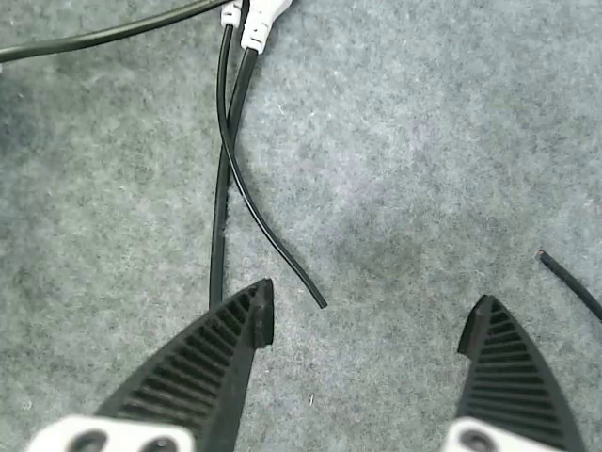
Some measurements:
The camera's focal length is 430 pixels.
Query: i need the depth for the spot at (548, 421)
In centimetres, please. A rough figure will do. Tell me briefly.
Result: Seen from the camera, the spot at (548, 421) lies at a depth of 8 centimetres.
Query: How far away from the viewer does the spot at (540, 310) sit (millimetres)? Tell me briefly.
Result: The camera sees the spot at (540, 310) at a depth of 194 millimetres.
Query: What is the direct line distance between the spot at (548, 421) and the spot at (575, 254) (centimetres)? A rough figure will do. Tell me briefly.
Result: The Euclidean distance from the spot at (548, 421) to the spot at (575, 254) measures 15 centimetres.
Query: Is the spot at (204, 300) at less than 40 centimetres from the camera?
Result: Yes
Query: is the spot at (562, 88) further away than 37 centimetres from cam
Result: No
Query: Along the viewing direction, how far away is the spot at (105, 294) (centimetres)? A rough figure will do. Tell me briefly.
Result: The camera is separated from the spot at (105, 294) by 18 centimetres.
